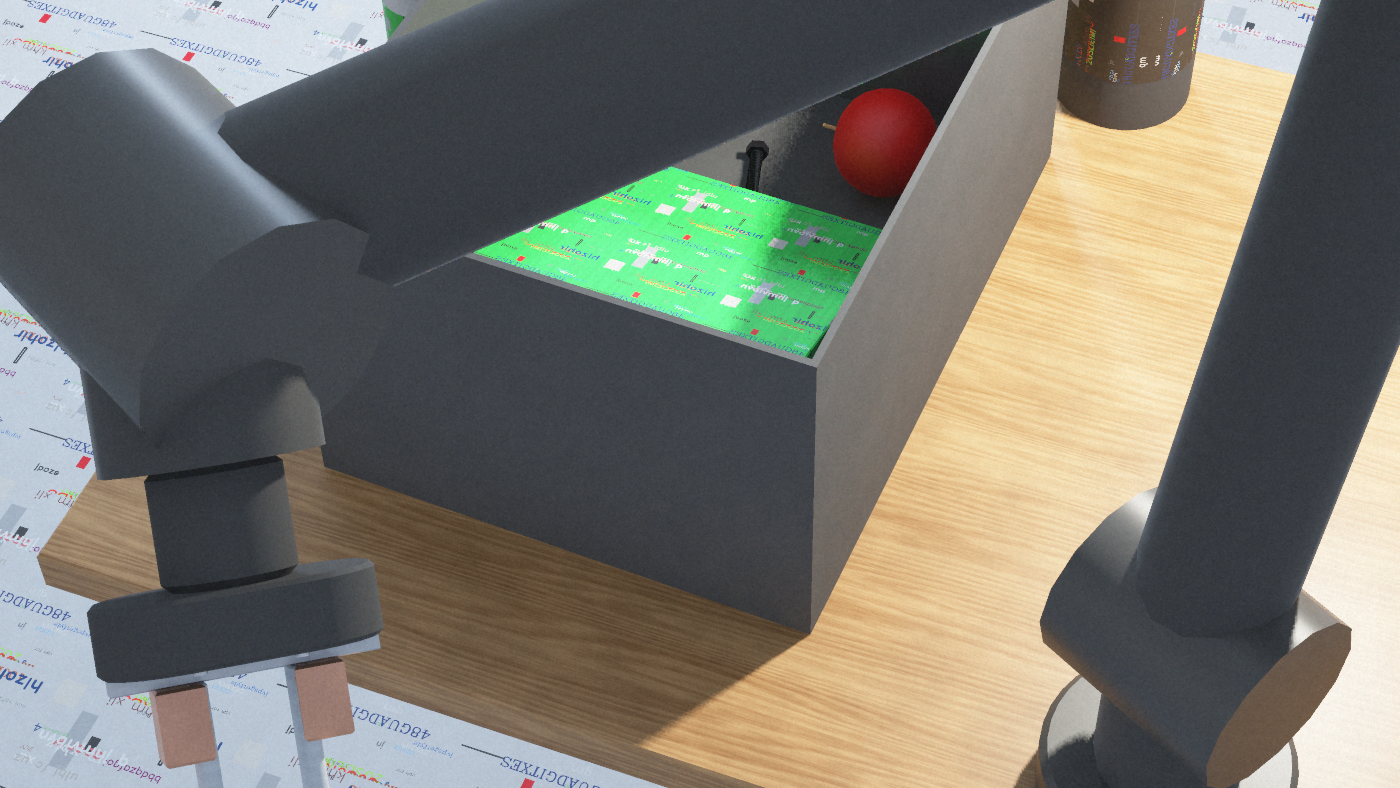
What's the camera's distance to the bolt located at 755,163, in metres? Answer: 1.66 meters
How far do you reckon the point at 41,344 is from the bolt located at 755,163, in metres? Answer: 1.06 meters
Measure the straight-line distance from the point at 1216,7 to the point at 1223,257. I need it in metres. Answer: 1.22 meters
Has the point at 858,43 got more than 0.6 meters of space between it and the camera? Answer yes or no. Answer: yes
